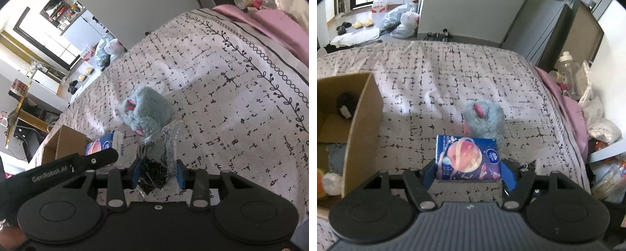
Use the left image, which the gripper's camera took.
- Find the real distance, not the image one, between the plush toy at <147, 111> and the tissue pack at <105, 144>. Reply in plain English.
- Somewhere around 0.084 m.
- What's the distance from my viewpoint to the tissue pack at <105, 144>? Reply in plain English.
- 0.184 m, roughly.
- Which is closer: the surface at <54, 127>, the surface at <208, 88>? Reply in plain English.
- The surface at <208, 88>, by the look of it.
- Report the point-to-point distance between the surface at <198, 194> and the surface at <34, 129>. Reply in plain English.
- roughly 1.541 m
- Which one is deeper in the image, the plush toy at <147, 111> or the surface at <147, 161>? Reply in plain English.
- The plush toy at <147, 111>, I'd say.
